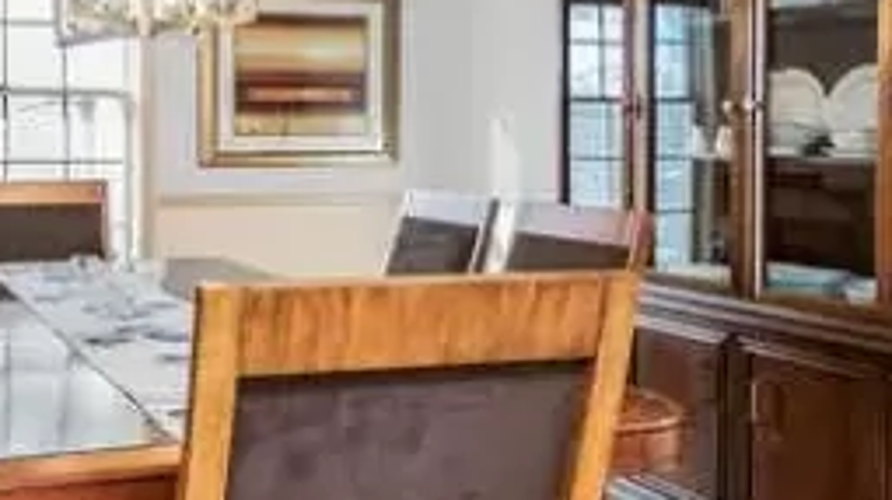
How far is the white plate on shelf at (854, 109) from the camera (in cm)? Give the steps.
Edges: (855, 66), (855, 154)
Physical span ≈ 20.2 cm
Span in pixels = 154 − 66 = 88 px
Focal length ≈ 1340 px
Depth = focal length × physical span / span in pixels = 1340 × 20.2 / 88 = 307.6 cm
